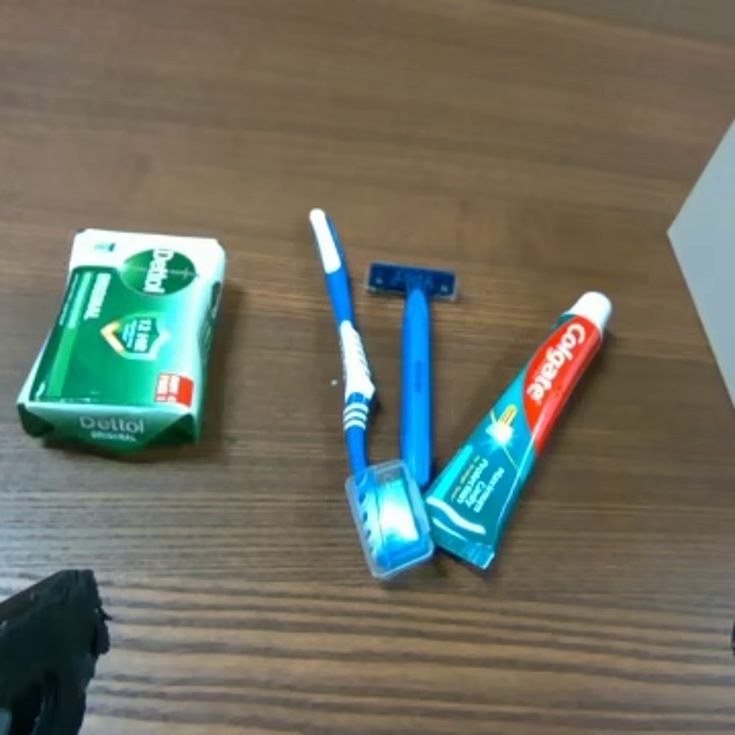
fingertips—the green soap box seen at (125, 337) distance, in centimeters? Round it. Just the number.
17
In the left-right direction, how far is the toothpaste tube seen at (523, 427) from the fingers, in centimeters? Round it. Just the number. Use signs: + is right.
+4
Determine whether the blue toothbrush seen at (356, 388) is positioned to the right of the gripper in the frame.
nope
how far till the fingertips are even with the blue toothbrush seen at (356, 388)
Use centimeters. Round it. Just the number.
16
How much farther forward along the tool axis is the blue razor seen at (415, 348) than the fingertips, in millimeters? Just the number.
179
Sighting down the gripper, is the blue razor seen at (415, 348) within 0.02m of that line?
nope
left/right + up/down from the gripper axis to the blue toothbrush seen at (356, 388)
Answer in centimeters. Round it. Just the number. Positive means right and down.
-3, +5
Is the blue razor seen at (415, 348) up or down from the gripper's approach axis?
down
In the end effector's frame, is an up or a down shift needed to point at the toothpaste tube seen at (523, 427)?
down
